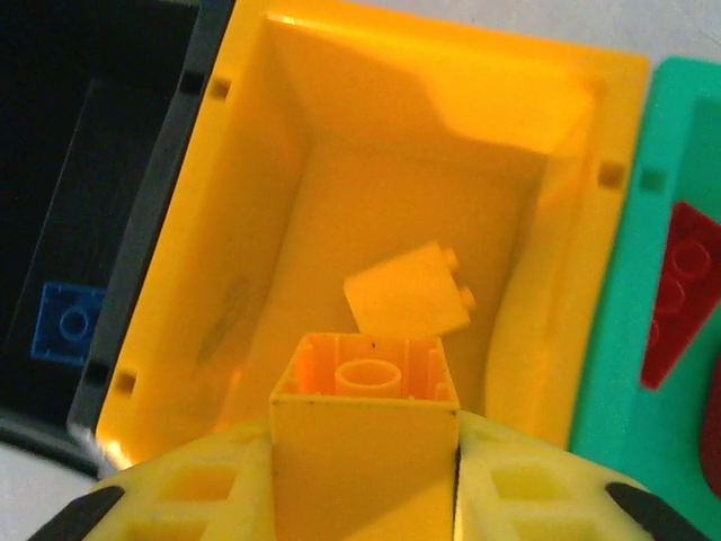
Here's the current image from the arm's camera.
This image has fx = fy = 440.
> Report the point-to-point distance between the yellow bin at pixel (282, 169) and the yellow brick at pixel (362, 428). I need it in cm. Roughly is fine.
12 cm.
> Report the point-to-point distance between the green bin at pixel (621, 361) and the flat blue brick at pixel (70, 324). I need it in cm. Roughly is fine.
21 cm.
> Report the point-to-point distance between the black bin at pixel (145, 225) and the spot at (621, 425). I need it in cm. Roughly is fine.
14 cm.
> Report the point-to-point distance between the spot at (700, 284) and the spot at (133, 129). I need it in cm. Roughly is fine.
25 cm.
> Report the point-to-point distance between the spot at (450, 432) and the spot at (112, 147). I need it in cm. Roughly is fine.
22 cm.
